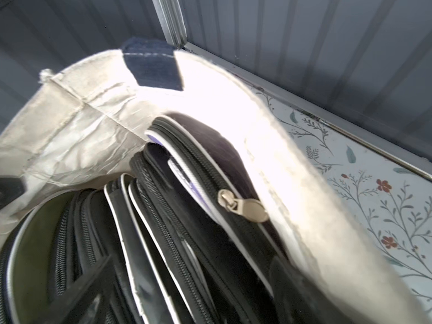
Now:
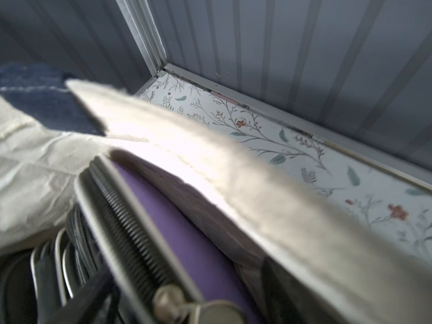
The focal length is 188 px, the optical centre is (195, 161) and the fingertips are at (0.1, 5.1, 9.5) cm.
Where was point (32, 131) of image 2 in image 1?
[120, 90]
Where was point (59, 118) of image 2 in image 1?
[155, 76]
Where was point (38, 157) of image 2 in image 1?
[114, 112]
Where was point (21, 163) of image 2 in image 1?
[103, 116]
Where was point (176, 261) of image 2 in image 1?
[227, 179]
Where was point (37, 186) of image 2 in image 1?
[108, 137]
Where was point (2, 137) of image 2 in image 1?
[101, 92]
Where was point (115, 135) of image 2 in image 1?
[185, 93]
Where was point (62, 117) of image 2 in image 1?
[158, 75]
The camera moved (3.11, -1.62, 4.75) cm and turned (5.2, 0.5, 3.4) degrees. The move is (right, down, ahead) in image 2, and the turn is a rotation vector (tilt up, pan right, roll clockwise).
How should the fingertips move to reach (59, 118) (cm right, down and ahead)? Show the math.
Same point in image 1: (155, 76)
Lens distortion: small
Without the rotation = (155, 76) rotated by (-5.2, -0.5, -3.4) degrees = (150, 98)
Disparity in x = 150 - 59 = 91 px
Pixels from centre = 150 - 195 = -45 px
Depth = (focal length · move right - pixels from centre · move ahead) / disparity = (188 · 3.11 - (-45) · 4.75) / 91 = (584.68 - (-213.75)) / 91 = 798.43 / 91 = 8.8 cm
Right of the camera = (x - centre x) · depth / focal length = (59 - 195) · 8.8 / 188 = -6.4 cm
Down from the camera = (y - centre y) · depth / focal length = (118 - 161) · 8.8 / 188 = -2.0 cm
Offset = (right, down, depth) - fingertips = (-6.4, -2.0, 8.8) - (0.1, 5.1, 9.5) = (-6.5, -7.1, -0.7) cm
Would the fingertips close on that exact spot? no
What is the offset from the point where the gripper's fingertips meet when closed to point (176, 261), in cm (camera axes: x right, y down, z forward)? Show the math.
Same point in image 1: (227, 179)
Lens distortion: small
Without the rotation = (227, 179) rotated by (-5.2, -0.5, -3.4) degrees = (227, 194)
Disparity in y = 194 - 261 = -67 px
Pixels from centre = 194 - 161 = 33 px
Depth = (focal length · move down - pixels from centre · move ahead) / disparity = (188 · (-1.62) - 33 · 4.75) / (-67) = (-304.56 - 156.75) / (-67) = -461.31 / (-67) = 6.9 cm
Right of the camera ≈ -0.7 cm
Down from the camera ≈ 3.4 cm
Offset = (right, down, depth) - fingertips = (-0.7, 3.4, 6.9) - (0.1, 5.1, 9.5) = (-0.8, -1.7, -2.6) cm
Would the fingertips close on that exact spot? no
